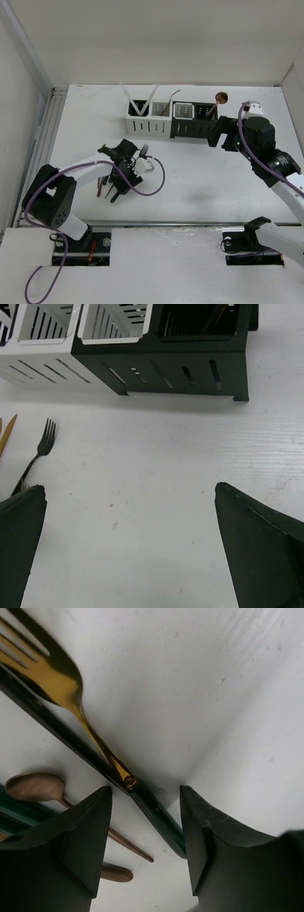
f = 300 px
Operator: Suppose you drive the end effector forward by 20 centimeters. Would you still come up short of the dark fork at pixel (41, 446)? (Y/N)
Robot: Y
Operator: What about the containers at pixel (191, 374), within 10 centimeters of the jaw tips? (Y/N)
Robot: N
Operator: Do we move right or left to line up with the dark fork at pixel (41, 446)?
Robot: left
